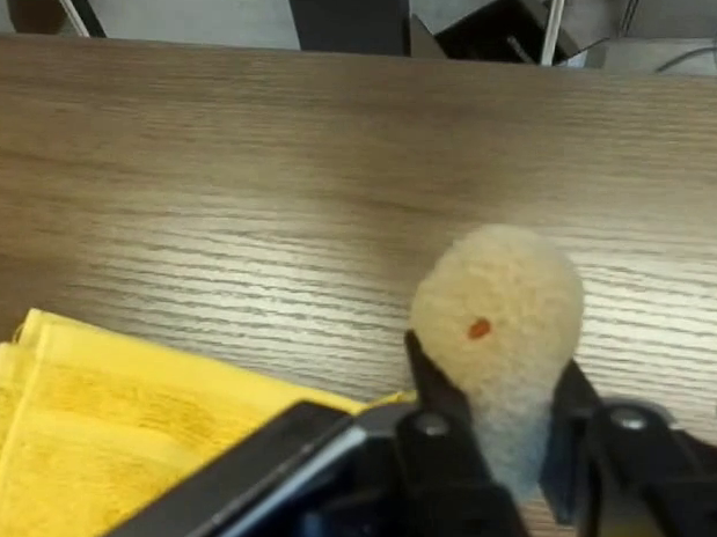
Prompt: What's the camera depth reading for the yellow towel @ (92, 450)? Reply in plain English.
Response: From the lens, the yellow towel @ (92, 450) is about 30.9 centimeters away.

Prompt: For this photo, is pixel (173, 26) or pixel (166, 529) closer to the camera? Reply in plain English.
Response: Between pixel (166, 529) and pixel (173, 26), the nearer to the camera turns out to be pixel (166, 529).

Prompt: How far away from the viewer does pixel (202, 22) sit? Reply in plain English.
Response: Judging by eye, pixel (202, 22) is 140.9 centimeters from the camera.

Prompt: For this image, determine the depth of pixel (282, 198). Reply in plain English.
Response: Looking through the camera, pixel (282, 198) is about 34.2 centimeters away.

